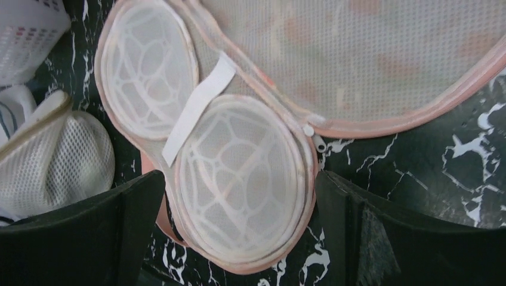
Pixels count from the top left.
Input: In the left-right direction, how far is the white elastic strap near 211,86 from the fingers? Answer in mm. Roughly is fine.
Output: left 29mm
Input: gap between jaw tips and the white basket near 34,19? Answer in mm. Roughly is fine.
Output: 403mm
Input: how far till the fingertips are even with the white elastic strap near 211,86
Answer in mm. Roughly is fine.
Output: 117mm
